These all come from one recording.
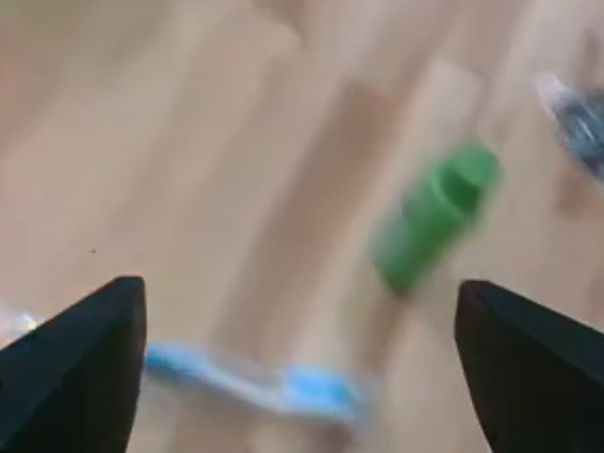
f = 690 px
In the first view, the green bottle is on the right.
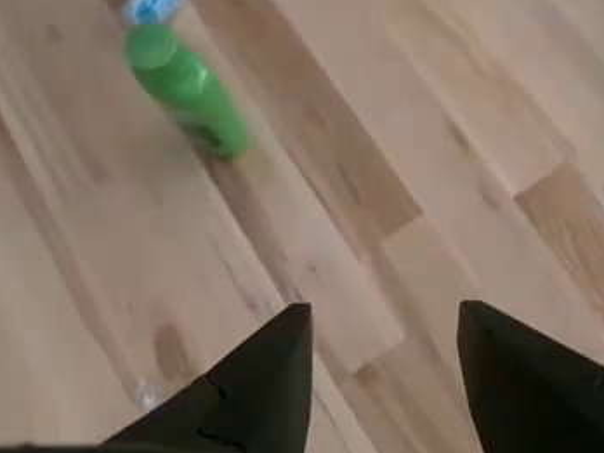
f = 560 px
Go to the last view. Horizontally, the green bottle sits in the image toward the left.
